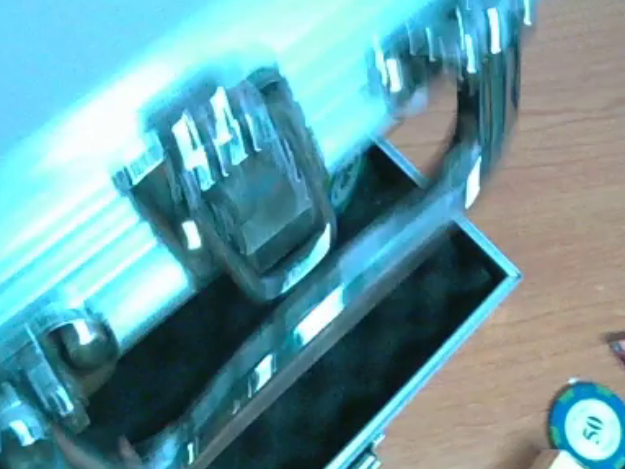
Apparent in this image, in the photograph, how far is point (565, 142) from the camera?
0.321m

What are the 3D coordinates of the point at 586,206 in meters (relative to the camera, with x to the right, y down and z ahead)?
(0.134, -0.013, 0.310)

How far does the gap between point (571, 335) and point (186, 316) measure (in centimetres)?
17.3

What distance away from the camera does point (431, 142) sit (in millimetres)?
312

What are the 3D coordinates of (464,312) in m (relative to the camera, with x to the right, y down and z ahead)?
(0.063, 0.033, 0.263)

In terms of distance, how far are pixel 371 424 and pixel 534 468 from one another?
0.083 metres

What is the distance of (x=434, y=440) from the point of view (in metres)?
0.265

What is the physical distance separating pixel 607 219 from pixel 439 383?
0.120 meters

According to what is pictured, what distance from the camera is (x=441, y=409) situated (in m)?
0.270

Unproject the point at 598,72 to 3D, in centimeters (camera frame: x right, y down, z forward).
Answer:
(15.0, -8.5, 33.7)

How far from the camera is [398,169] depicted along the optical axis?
27.0 centimetres

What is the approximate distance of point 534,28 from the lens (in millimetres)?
342

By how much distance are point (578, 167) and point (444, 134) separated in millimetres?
70

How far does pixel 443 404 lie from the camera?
0.888 feet

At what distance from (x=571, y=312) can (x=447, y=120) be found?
110mm

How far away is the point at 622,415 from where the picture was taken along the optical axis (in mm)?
276

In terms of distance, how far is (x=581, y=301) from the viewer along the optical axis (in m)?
0.293
